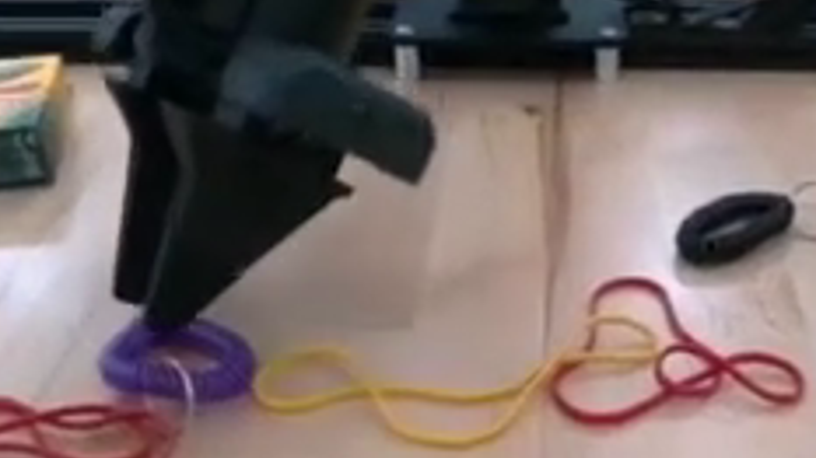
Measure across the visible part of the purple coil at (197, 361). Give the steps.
Physical size ≈ 5.0 cm
Opposite edges: (99, 361), (253, 361)
Apparent size = 253 - 99 = 154 px
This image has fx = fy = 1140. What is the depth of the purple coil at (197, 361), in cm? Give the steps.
Depth = focal length * physical size / apparent size = 1140 * 5.0 / 154 = 37.0 cm
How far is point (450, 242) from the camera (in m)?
0.45
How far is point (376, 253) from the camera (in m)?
0.44
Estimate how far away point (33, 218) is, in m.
0.47
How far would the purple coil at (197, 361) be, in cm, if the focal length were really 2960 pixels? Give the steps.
Depth = focal length * physical size / apparent size = 2960 * 5.0 / 154 = 96.1 cm
